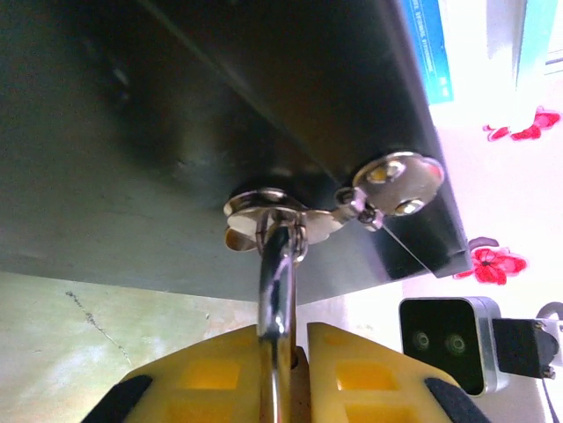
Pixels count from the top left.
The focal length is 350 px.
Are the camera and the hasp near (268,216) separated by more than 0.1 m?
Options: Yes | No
No

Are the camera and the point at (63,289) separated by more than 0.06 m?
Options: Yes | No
Yes

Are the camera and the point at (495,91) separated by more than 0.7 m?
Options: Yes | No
No

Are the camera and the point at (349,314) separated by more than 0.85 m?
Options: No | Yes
No

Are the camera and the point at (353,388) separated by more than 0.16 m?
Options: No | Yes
No

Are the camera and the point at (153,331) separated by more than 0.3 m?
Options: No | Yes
No

